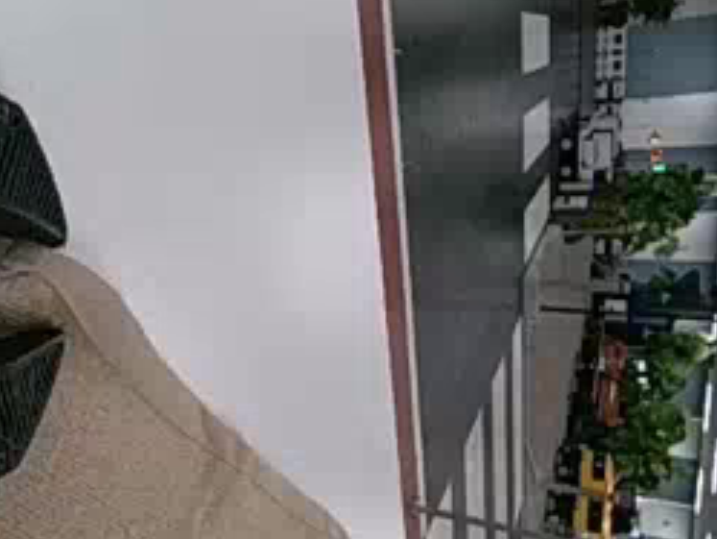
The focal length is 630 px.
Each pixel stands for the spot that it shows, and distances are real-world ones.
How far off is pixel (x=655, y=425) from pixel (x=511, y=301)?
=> I get 5.97 m.
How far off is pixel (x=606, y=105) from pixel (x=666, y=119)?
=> I get 1.33 m.
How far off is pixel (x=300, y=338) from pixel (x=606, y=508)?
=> I get 8.88 m.
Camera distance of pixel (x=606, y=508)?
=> I'd say 8.16 m.
